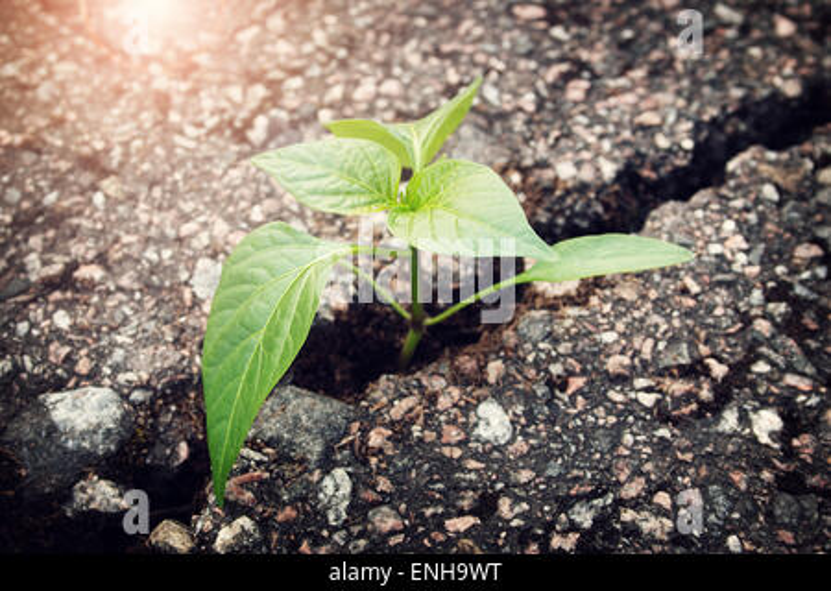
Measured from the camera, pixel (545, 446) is 16 cm away.
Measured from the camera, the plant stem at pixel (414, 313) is 17 cm away.
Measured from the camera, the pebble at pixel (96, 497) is 16 cm away.
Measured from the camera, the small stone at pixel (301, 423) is 16 cm away.
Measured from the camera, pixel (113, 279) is 18 cm away.
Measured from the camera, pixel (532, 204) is 19 cm away.
